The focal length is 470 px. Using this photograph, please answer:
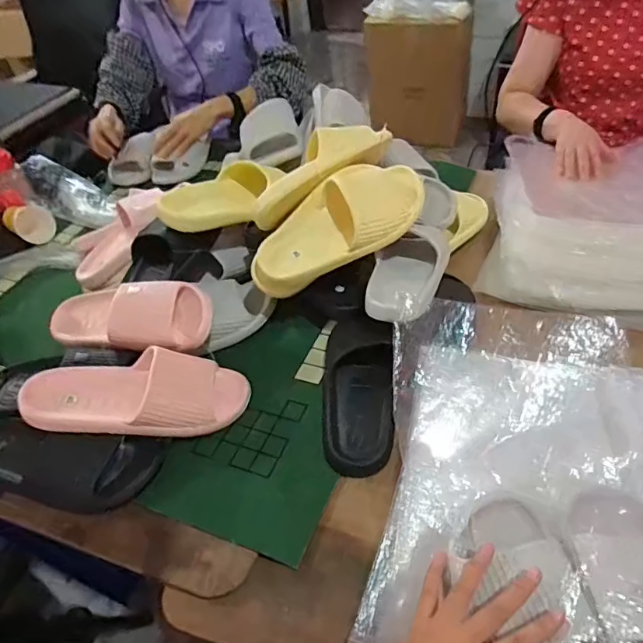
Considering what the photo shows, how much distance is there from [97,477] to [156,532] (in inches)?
4.15

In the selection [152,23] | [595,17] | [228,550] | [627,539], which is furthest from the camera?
[152,23]

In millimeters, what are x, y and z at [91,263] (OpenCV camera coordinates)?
(-379, -90, 863)

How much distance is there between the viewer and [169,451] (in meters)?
0.608

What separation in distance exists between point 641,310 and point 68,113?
1337 millimetres

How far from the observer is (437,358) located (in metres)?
0.523

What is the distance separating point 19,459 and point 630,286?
2.767 feet

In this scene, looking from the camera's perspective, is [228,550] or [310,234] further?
[310,234]

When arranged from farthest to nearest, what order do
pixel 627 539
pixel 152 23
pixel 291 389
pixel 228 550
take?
pixel 152 23
pixel 291 389
pixel 228 550
pixel 627 539

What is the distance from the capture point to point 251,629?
0.472m

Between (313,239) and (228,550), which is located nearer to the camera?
(228,550)

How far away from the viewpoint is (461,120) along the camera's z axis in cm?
223.9

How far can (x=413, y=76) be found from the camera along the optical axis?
2163mm

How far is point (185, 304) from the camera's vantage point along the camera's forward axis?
69.5 centimetres

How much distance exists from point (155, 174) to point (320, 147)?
0.552 m

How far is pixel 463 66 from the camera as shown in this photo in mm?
2126

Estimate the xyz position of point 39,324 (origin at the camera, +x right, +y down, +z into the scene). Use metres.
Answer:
(-0.468, 0.013, 0.862)

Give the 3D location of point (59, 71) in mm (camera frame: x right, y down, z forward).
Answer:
(-797, -758, 1690)

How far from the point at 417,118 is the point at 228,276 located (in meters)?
1.770

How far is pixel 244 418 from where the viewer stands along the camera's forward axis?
639 mm

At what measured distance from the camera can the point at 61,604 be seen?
3.461ft

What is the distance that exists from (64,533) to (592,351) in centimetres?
66.2

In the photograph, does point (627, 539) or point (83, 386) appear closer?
point (627, 539)
